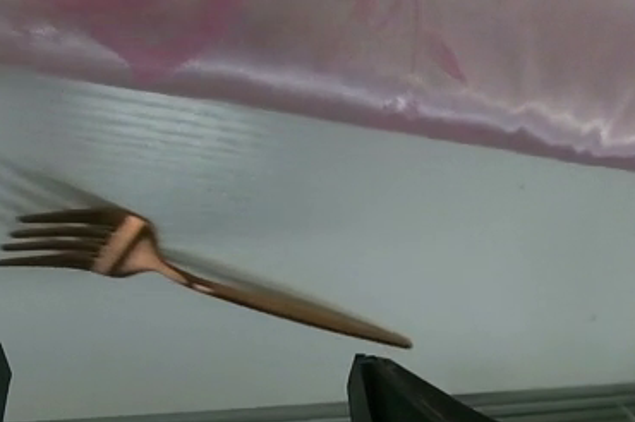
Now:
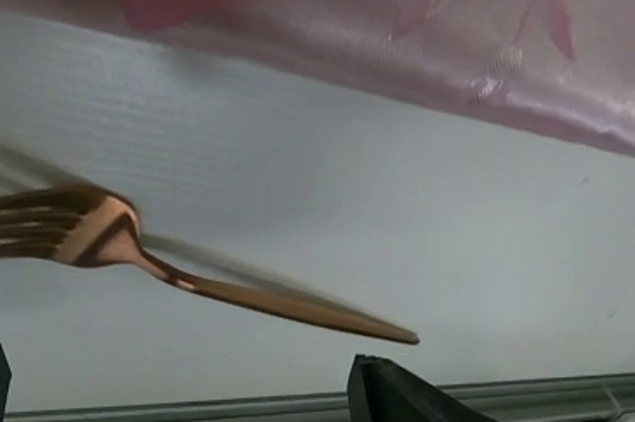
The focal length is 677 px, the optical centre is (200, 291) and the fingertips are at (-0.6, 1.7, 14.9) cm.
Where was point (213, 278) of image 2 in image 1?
[225, 283]
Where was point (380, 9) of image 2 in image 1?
[303, 54]
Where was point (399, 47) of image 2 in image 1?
[324, 80]
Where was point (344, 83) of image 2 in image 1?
[292, 111]
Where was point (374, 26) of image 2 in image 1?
[303, 66]
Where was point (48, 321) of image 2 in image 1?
[91, 329]
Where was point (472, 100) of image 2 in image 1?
[392, 116]
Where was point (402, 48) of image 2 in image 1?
[327, 81]
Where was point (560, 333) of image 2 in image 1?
[550, 339]
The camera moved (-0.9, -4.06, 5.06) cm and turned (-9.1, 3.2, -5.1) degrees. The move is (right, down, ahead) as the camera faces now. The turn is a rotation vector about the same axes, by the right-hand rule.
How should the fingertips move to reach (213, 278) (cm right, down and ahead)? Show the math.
Match in image 1: (225, 283)
Lens distortion: small
Corrected for the turn = (225, 283) rotated by (9.1, -3.2, 5.1) degrees = (193, 175)
Shift in y = 175 - 278 = -103 px
Pixels from centre = 175 - 291 = -116 px
Depth = (focal length * move down - pixels from centre * move ahead) / shift = (677 * (-4.06) - (-116) * 5.06) / (-103) = (-2748.62 - (-586.96)) / (-103) = -2161.66 / (-103) = 21.0 cm
Right of the camera = (x - centre x) * depth / focal length = (213 - 200) * 21.0 / 677 = 0.4 cm
Down from the camera = (y - centre y) * depth / focal length = (278 - 291) * 21.0 / 677 = -0.4 cm
Offset = (right, down, depth) - fingertips = (0.4, -0.4, 21.0) - (-0.6, 1.7, 14.9) = (1.0, -2.1, 6.1) cm
Is that point where the fingertips would close? no
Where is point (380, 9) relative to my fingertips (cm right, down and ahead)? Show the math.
Match in image 1: (303, 54)
Lens distortion: small
Corrected for the turn = (303, 54) rotated by (9.1, -3.2, 5.1) degrees = (297, -63)
Shift in x = 297 - 380 = -83 px
Pixels from centre = 297 - 200 = 97 px
Depth = (focal length * move right - pixels from centre * move ahead) / shift = (677 * (-0.9) - 97 * 5.06) / (-83) = (-609.3 - 490.82) / (-83) = -1100.12 / (-83) = 13.3 cm
Right of the camera = (x - centre x) * depth / focal length = (380 - 200) * 13.3 / 677 = 3.5 cm
Down from the camera = (y - centre y) * depth / focal length = (9 - 291) * 13.3 / 677 = -5.5 cm
Offset = (right, down, depth) - fingertips = (3.5, -5.5, 13.3) - (-0.6, 1.7, 14.9) = (4.1, -7.2, -1.6) cm
Is that point where the fingertips would close? no
